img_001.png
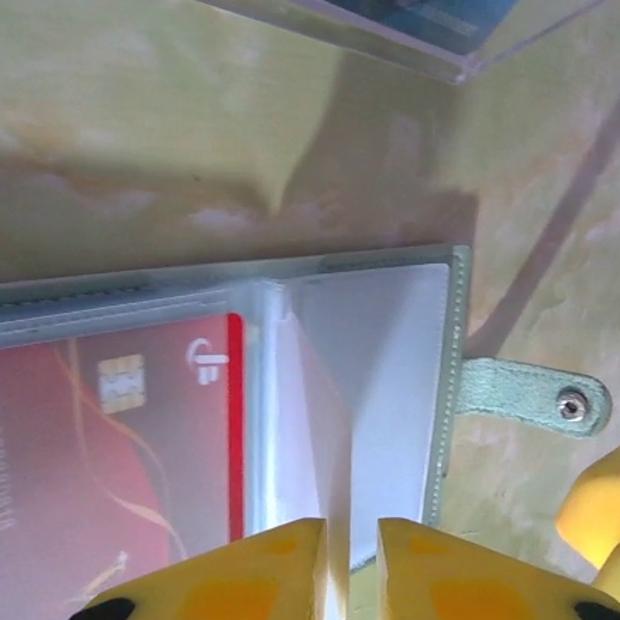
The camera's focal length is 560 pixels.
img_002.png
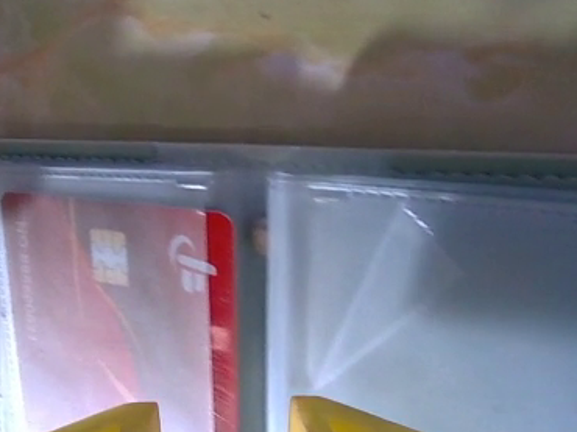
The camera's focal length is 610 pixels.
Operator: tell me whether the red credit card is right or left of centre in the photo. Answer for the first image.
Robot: left
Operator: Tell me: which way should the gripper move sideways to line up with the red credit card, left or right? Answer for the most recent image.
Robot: left
